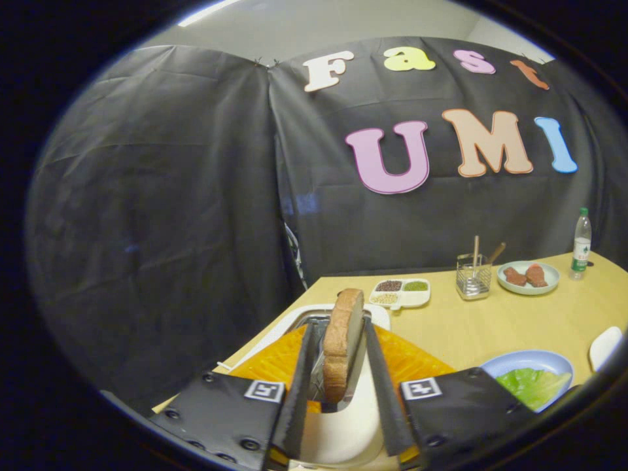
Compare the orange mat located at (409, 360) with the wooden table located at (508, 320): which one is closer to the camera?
the orange mat
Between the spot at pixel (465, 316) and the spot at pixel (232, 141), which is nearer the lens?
the spot at pixel (465, 316)
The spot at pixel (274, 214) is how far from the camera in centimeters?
83.8 centimeters
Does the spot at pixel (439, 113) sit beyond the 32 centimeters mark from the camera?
yes
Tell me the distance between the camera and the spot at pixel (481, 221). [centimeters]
61.7 centimeters
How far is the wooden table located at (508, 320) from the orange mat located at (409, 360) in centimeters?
41.4 centimeters
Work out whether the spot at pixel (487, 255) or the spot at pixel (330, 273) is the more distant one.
the spot at pixel (330, 273)
